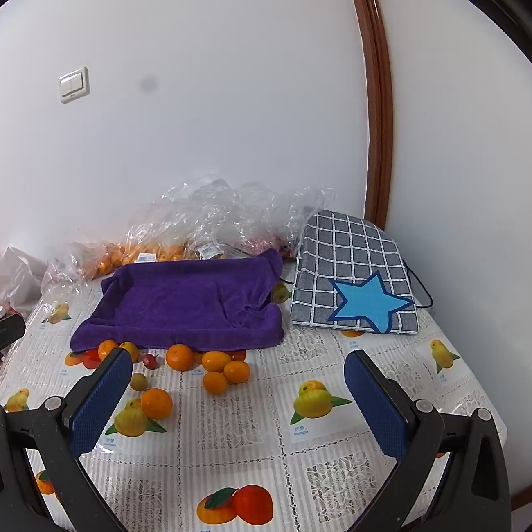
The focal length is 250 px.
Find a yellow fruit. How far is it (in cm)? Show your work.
Position in the image: (213, 361)
Edges: (201, 360), (229, 361)
Size in the image = sqrt((229 - 201)**2 + (361 - 360)**2) = 28 px
True size ~ 4.0 cm
Depth = focal length * true size / size in the image = 250 * 4.0 / 28 = 35.7 cm
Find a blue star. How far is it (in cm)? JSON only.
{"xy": [368, 300], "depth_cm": 41.5}
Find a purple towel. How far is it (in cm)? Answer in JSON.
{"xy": [204, 305], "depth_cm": 46.9}
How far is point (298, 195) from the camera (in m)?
0.529
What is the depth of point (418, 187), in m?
0.475
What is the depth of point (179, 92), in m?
0.484
